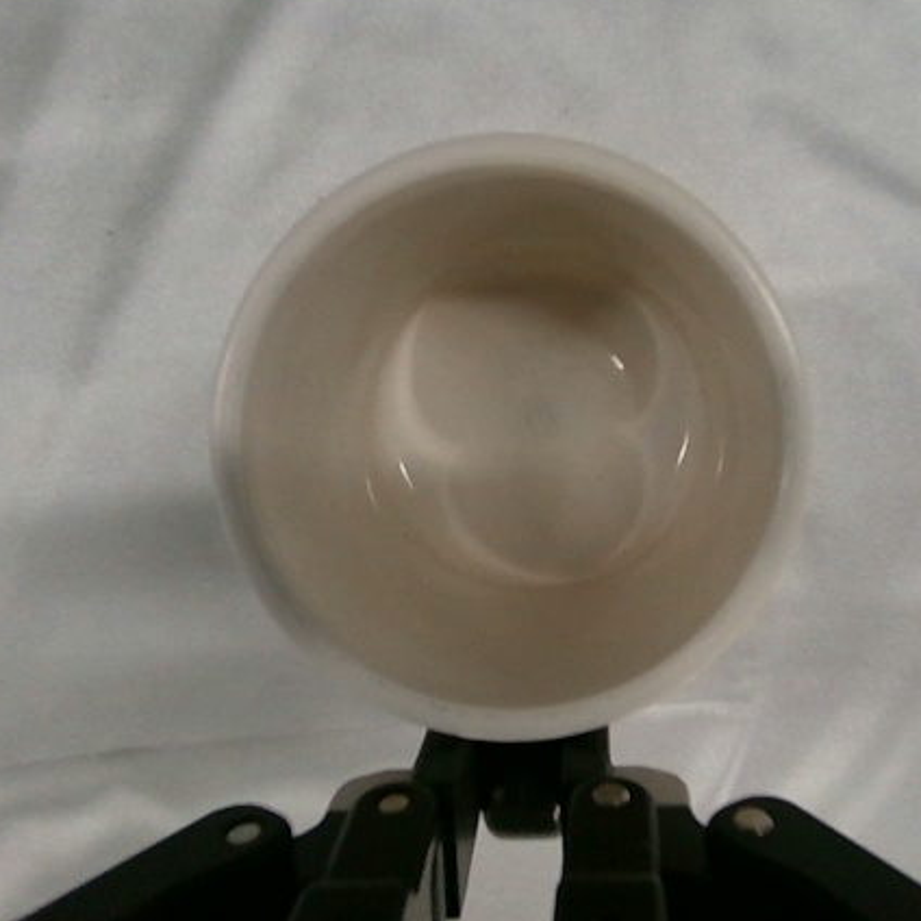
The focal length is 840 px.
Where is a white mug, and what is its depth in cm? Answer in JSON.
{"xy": [509, 424], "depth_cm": 20.0}
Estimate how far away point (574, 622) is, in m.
0.18
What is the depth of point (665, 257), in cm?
18.4
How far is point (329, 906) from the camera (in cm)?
8.9
